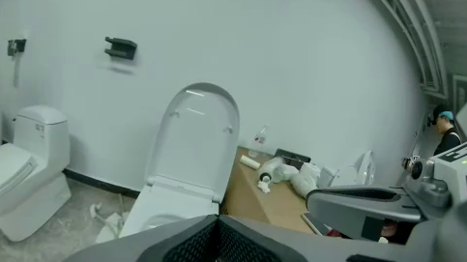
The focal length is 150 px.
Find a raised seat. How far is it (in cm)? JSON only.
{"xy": [195, 135], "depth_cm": 67.4}
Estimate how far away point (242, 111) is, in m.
0.910
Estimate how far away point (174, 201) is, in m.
0.617
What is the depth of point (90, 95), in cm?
75.4
